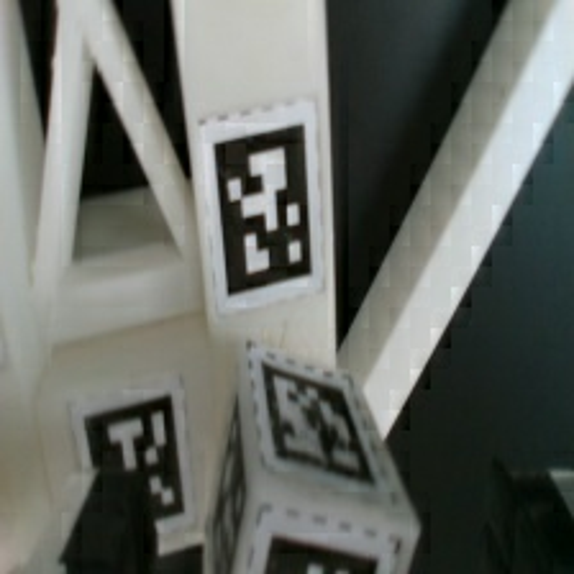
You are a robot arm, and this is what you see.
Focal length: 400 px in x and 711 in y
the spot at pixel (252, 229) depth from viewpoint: 90mm
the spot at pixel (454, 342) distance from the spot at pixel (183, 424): 175mm
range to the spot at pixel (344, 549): 66mm
